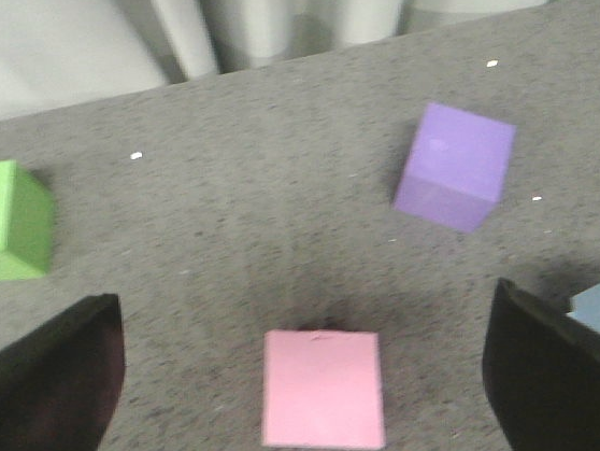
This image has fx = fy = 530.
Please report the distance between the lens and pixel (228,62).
~45.7 centimeters.
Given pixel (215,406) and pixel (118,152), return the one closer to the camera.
Pixel (215,406).
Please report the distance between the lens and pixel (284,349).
~29.6 centimeters.
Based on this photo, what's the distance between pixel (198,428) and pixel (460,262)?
~20.8 centimeters.
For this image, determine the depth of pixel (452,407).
~34.2 centimeters.
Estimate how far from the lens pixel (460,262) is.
~37.7 centimeters.
